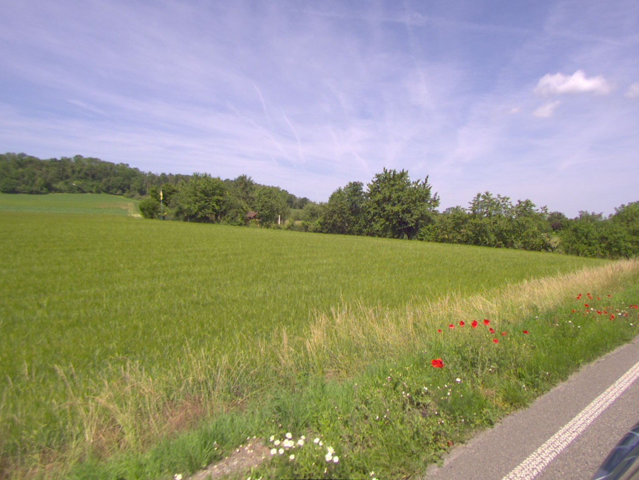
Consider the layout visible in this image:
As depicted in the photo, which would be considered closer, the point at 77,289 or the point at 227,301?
the point at 227,301

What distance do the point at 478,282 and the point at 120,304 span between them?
1336 centimetres

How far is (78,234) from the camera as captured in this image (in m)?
29.8

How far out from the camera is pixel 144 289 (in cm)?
1227

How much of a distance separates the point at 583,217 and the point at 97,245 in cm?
4829

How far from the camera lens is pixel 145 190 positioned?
75.7 metres

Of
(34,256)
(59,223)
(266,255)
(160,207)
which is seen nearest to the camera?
(34,256)

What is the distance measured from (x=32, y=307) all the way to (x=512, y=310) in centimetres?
1283

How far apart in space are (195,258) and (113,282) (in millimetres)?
6680

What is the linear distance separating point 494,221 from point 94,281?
43608 mm

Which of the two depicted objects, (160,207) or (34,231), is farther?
(160,207)

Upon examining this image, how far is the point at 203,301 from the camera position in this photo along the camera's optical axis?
11.3 metres

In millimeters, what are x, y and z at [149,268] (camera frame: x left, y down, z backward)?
(6821, 1085, -15941)

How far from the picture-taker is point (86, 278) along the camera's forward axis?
537 inches

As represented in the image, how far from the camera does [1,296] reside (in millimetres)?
10957

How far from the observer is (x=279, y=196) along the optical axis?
2277 inches

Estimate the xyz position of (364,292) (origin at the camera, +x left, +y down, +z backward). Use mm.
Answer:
(-1503, 1659, -13124)

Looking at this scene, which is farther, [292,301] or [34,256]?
[34,256]

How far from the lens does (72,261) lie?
17285 mm

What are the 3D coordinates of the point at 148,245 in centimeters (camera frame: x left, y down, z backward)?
(1052, 28, -2455)

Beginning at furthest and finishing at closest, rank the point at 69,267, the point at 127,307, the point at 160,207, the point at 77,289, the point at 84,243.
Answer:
the point at 160,207, the point at 84,243, the point at 69,267, the point at 77,289, the point at 127,307

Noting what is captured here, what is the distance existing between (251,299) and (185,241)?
1819 cm

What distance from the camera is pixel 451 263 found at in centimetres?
2205
